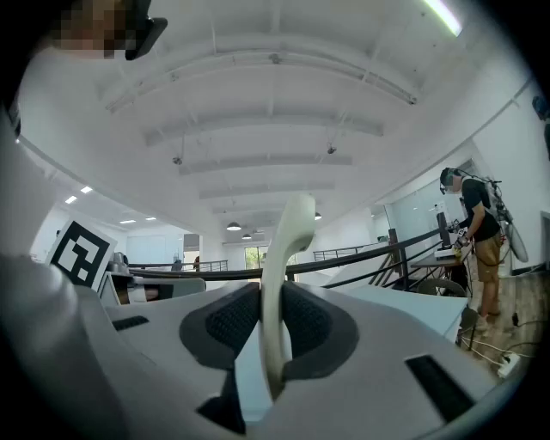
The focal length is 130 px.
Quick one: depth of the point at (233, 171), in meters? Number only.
3.80
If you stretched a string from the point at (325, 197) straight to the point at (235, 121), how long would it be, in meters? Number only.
4.59
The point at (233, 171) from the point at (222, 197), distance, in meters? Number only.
1.31
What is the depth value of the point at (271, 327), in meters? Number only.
0.08
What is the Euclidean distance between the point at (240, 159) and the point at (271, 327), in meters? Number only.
3.97
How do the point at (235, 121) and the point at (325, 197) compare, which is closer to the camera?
point at (235, 121)
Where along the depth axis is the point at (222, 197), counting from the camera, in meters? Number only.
4.69
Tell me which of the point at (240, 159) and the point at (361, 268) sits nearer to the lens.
point at (361, 268)
